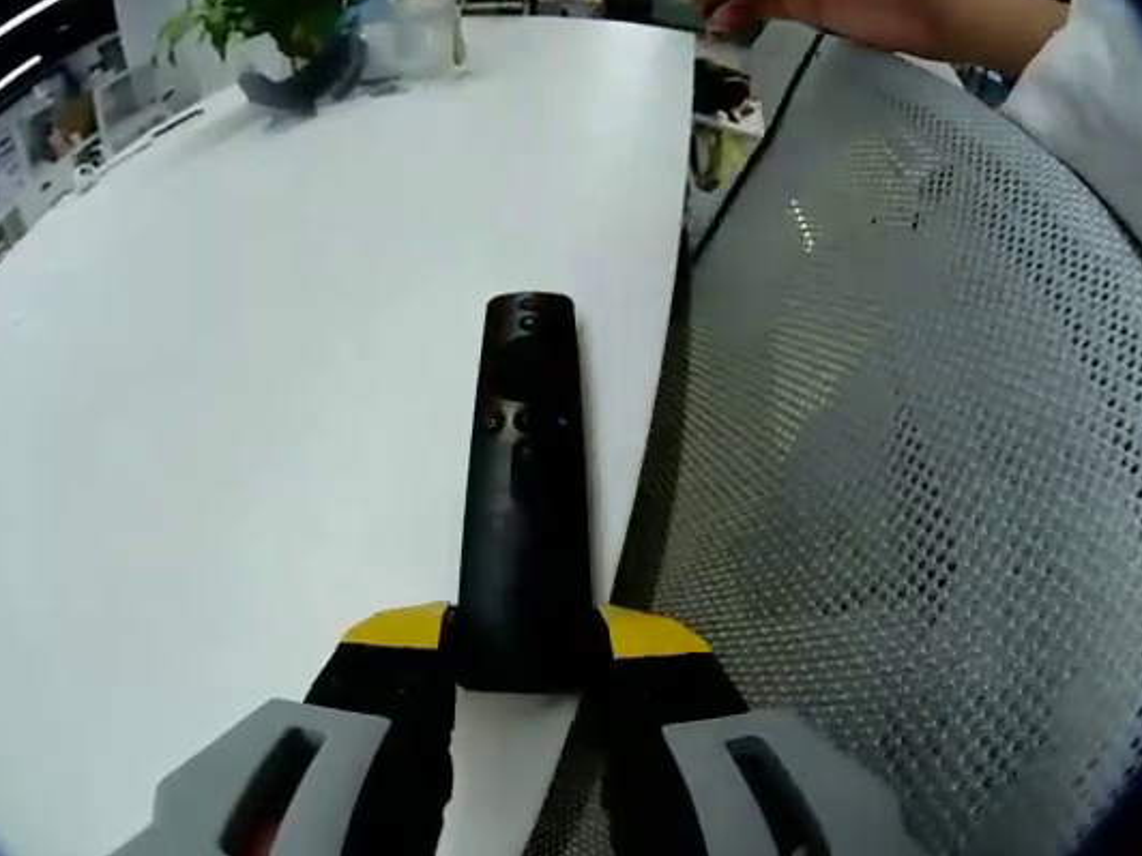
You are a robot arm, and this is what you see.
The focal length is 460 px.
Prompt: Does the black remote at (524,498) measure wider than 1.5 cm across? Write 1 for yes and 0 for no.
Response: 1

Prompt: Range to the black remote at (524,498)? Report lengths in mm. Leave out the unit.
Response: 121

